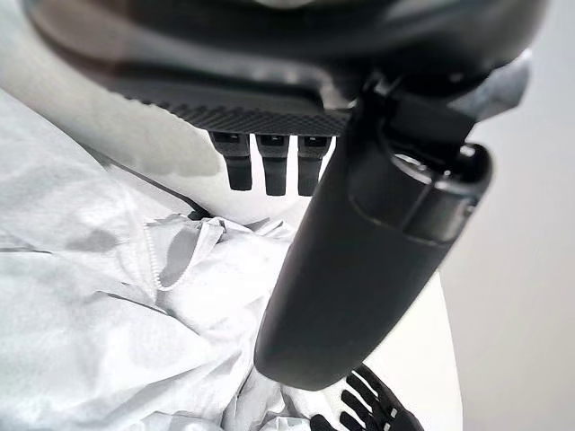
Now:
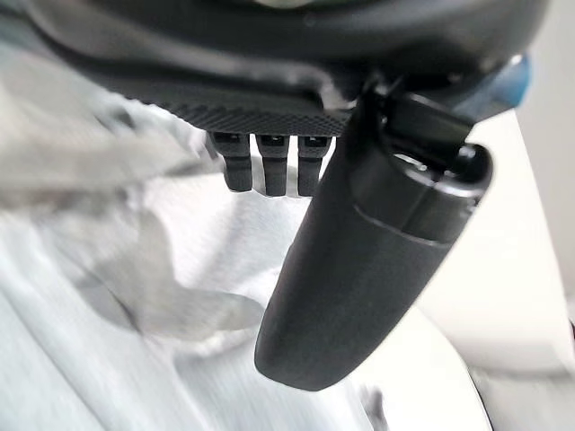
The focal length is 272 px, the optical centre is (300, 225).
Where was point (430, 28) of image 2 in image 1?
on the gripper
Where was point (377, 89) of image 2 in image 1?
on the gripper
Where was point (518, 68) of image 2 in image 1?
on the gripper
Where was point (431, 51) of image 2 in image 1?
on the gripper
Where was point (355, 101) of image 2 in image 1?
on the gripper
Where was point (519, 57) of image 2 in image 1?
on the gripper
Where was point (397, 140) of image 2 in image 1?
on the gripper
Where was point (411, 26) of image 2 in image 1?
on the gripper
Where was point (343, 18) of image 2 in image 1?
on the gripper
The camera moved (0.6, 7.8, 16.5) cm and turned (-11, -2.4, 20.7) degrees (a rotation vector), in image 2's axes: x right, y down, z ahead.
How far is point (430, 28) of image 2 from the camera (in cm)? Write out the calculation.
In image 1: it moves with the camera, so can't triangulate
Depth by eye ≈ 4.1 cm
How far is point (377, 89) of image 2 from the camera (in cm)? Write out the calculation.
In image 1: it moves with the camera, so can't triangulate
Depth by eye ≈ 5.0 cm
